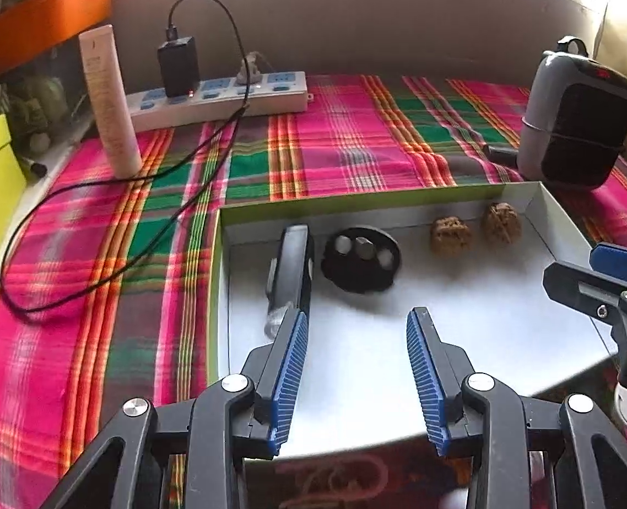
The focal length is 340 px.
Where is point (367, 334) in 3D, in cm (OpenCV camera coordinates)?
(2.9, 4.5, 18.4)

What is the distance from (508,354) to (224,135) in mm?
321

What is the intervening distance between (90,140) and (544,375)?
0.517 metres

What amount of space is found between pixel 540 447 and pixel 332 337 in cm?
13.2

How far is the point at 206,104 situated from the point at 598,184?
0.426m

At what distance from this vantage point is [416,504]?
0.123 metres

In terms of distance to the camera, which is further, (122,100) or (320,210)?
(122,100)

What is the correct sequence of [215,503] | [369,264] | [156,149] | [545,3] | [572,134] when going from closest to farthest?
[215,503] < [369,264] < [572,134] < [156,149] < [545,3]

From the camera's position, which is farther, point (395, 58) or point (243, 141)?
point (395, 58)

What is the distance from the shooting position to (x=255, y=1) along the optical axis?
0.407m

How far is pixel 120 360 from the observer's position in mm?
175

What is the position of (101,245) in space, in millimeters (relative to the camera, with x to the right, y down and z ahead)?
(-170, -4, 232)

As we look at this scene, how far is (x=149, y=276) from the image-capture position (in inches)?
8.44

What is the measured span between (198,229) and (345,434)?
0.562 ft

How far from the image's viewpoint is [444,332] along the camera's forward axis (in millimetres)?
182

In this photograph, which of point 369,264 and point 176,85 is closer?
point 369,264

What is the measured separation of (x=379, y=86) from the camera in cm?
41.7

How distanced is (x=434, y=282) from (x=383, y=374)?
0.231 feet

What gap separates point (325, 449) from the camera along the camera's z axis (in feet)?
0.472

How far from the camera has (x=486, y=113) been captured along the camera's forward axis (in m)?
0.374

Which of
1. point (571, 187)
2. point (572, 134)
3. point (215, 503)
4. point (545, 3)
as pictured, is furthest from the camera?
point (545, 3)

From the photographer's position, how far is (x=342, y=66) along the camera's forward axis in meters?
0.490

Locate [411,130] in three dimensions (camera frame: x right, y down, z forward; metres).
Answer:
(0.103, -0.133, 0.335)
